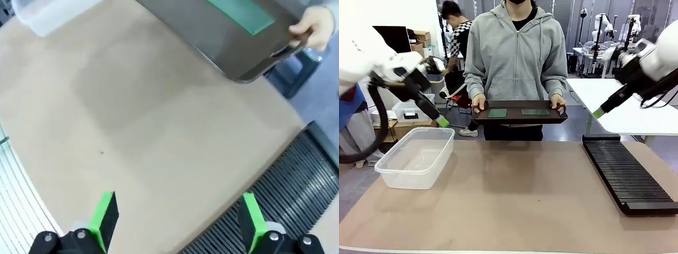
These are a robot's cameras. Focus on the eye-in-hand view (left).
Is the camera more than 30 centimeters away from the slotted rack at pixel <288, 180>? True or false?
true
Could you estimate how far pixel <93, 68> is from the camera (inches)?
21.1 inches
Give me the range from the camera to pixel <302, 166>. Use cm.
44.7 centimeters
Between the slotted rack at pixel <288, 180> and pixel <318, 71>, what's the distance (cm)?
158.4 centimeters
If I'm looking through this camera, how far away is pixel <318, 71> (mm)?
1553 millimeters
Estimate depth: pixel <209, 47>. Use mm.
318 millimeters
